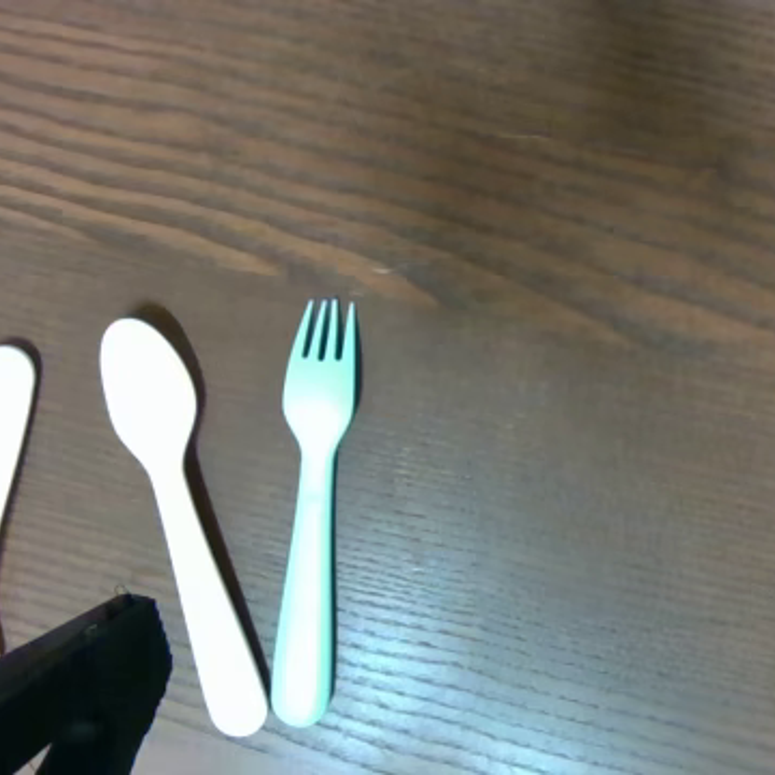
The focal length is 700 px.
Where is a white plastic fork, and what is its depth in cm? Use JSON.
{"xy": [319, 377], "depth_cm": 25.6}
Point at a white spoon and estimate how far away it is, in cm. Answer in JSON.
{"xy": [147, 384], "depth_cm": 25.9}
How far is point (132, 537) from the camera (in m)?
0.267
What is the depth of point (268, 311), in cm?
26.7
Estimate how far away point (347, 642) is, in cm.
26.6
